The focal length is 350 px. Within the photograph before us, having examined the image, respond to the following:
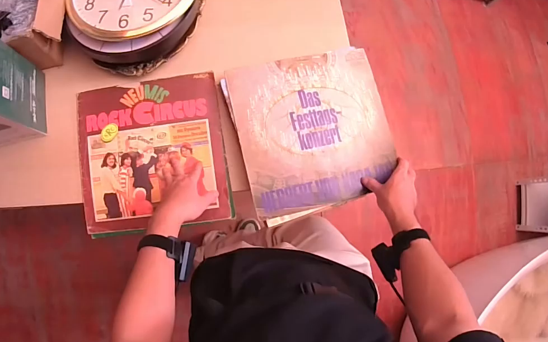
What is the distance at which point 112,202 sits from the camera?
65.7 centimetres

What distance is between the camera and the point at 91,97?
26.28 inches

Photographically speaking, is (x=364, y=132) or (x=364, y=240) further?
(x=364, y=240)

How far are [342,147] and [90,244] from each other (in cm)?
119.5

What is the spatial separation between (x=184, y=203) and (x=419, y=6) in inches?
68.40

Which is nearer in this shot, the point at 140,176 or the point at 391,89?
the point at 140,176

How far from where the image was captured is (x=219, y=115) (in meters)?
0.708

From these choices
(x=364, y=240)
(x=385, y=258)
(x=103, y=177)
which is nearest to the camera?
(x=385, y=258)

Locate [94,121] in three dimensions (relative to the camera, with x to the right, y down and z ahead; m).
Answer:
(-0.384, -0.106, 0.665)

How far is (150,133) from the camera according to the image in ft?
2.242

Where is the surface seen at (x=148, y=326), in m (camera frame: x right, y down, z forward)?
(-0.154, 0.197, 0.381)

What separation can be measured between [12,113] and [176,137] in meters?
0.342

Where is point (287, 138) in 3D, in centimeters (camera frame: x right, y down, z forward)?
(2.8, -6.5, 68.5)

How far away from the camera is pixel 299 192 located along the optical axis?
0.682 m

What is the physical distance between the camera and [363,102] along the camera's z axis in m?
0.712

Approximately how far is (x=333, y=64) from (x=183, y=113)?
335 mm

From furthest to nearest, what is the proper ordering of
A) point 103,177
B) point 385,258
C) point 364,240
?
1. point 364,240
2. point 103,177
3. point 385,258

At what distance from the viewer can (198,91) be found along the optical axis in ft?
2.313

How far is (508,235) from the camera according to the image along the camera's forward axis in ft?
5.300

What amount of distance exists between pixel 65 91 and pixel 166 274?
1.622ft

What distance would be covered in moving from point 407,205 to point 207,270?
382 millimetres

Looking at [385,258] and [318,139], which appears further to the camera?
[318,139]

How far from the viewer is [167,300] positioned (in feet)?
1.433
